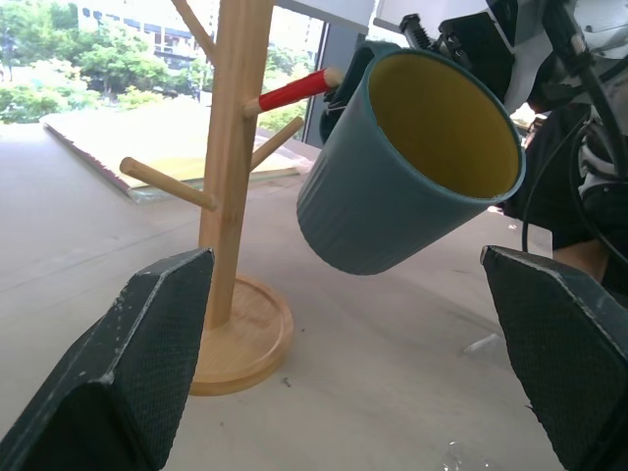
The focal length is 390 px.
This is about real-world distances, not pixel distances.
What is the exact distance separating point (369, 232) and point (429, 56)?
3.37 inches

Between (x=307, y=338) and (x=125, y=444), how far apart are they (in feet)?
0.832

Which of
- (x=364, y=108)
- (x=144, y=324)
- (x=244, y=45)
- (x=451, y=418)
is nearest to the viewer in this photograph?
(x=144, y=324)

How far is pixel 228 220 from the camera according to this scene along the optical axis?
24.1 cm

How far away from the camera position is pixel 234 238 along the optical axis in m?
0.252

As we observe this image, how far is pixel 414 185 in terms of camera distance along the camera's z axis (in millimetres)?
145

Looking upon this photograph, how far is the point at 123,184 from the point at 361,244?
38.6 cm

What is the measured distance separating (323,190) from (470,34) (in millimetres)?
133

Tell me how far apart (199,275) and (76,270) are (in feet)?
0.927

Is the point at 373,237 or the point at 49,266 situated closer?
the point at 373,237

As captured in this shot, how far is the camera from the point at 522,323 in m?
0.083

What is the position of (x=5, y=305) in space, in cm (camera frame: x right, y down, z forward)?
(-21.4, 4.7, 26.5)

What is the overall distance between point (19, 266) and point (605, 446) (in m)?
0.371

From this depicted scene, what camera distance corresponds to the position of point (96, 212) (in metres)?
0.406

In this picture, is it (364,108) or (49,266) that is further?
(49,266)

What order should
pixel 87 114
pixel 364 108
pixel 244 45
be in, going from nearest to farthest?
pixel 364 108 → pixel 244 45 → pixel 87 114

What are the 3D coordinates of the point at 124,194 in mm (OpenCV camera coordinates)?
(-225, -50, 455)

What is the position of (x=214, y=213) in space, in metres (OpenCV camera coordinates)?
(-0.061, -0.015, 0.237)

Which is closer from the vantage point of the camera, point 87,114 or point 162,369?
point 162,369

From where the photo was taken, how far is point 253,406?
9.47 inches

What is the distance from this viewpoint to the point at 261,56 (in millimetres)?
209

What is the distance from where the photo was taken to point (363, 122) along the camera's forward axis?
0.149 m

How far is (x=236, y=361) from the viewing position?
0.839ft
